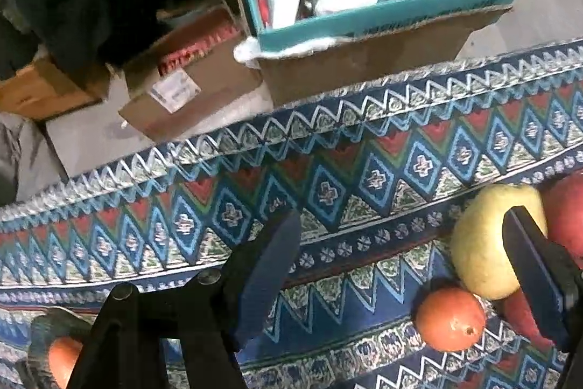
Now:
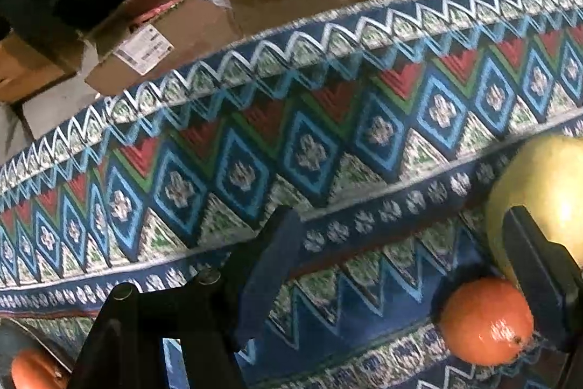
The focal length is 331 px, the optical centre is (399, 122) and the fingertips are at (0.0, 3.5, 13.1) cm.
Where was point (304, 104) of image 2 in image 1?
[323, 159]
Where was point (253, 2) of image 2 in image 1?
[279, 67]
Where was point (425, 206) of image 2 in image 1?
[407, 233]
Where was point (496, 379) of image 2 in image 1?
[462, 371]
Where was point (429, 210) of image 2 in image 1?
[411, 236]
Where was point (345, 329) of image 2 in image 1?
[346, 320]
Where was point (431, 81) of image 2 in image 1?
[414, 144]
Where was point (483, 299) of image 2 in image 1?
[448, 304]
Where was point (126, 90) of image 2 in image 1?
[187, 139]
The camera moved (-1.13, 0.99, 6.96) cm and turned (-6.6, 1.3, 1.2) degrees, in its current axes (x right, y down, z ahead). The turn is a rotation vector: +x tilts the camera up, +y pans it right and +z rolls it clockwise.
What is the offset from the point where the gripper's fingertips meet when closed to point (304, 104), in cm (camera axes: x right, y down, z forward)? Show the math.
In image 1: (323, 159)
Lens distortion: too large to triangulate
Depth by eye ≈ 15.8 cm
Right of the camera = (x − centre x) × depth ÷ focal length = (304 − 399) × 15.8 ÷ 331 = -4.5 cm
Down from the camera = (y − centre y) × depth ÷ focal length = (104 − 122) × 15.8 ÷ 331 = -0.9 cm
Offset = (right, down, depth) − fingertips = (-4.5, -0.9, 15.8) − (0.0, 3.5, 13.1) = (-4.5, -4.4, 2.7) cm
Between the fingers? no
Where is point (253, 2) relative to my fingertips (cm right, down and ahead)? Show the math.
In image 1: (279, 67)
Lens distortion: too large to triangulate
Depth by eye ≈ 25.8 cm
Right of the camera ≈ -12.9 cm
Down from the camera ≈ -10.5 cm
Offset = (right, down, depth) − fingertips = (-12.9, -10.5, 25.8) − (0.0, 3.5, 13.1) = (-12.9, -14.0, 12.7) cm
Between the fingers? no
